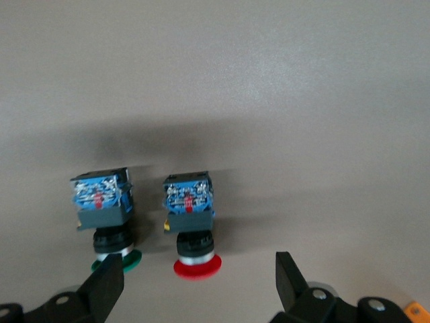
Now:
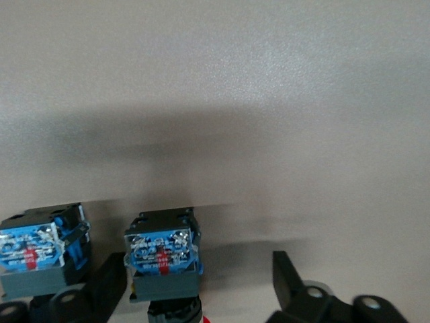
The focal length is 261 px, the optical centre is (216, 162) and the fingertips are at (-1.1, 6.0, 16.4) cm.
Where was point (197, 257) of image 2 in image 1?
[211, 203]
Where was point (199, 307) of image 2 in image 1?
[212, 241]
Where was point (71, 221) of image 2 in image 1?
[123, 177]
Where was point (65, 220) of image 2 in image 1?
[120, 176]
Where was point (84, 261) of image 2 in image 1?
[130, 207]
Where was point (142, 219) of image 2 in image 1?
[173, 177]
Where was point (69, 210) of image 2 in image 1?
[121, 170]
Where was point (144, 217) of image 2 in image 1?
[174, 176]
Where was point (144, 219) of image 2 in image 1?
[174, 177]
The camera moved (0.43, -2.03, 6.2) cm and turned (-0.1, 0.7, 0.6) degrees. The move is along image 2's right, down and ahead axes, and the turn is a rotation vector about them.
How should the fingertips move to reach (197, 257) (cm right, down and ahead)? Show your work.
Match in image 1: (211, 203)
Lens distortion: small
Corrected for the turn = (211, 203) rotated by (0.1, -0.7, -0.6) degrees = (208, 203)
Parallax in y = 203 - 257 = -54 px
Pixels from centre = 203 - 162 = 41 px
Depth = (focal length * move down - pixels from centre * move ahead) / parallax = (261 * (-2.03) - 41 * 6.2) / (-54) = (-529.83 - 254.2) / (-54) = -784.03 / (-54) = 14.5 cm
Right of the camera = (x - centre x) * depth / focal length = (197 - 216) * 14.5 / 261 = -1.1 cm
Down from the camera = (y - centre y) * depth / focal length = (257 - 162) * 14.5 / 261 = 5.3 cm
Offset = (right, down, depth) - fingertips = (-1.1, 5.3, 14.5) - (-1.1, 6.0, 16.4) = (0.0, -0.7, -1.9) cm
Between the fingers? yes
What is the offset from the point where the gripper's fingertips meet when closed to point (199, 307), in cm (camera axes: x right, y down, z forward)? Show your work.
Match in image 1: (212, 241)
Lens distortion: small
Corrected for the turn = (212, 241) rotated by (0.1, -0.7, -0.6) degrees = (210, 241)
Parallax in y = 241 - 307 = -66 px
Pixels from centre = 241 - 162 = 79 px
Depth = (focal length * move down - pixels from centre * move ahead) / parallax = (261 * (-2.03) - 79 * 6.2) / (-66) = (-529.83 - 489.8) / (-66) = -1019.63 / (-66) = 15.4 cm
Right of the camera = (x - centre x) * depth / focal length = (199 - 216) * 15.4 / 261 = -1.0 cm
Down from the camera = (y - centre y) * depth / focal length = (307 - 162) * 15.4 / 261 = 8.6 cm
Offset = (right, down, depth) - fingertips = (-1.0, 8.6, 15.4) - (-1.1, 6.0, 16.4) = (0.1, 2.6, -1.0) cm
Between the fingers? no
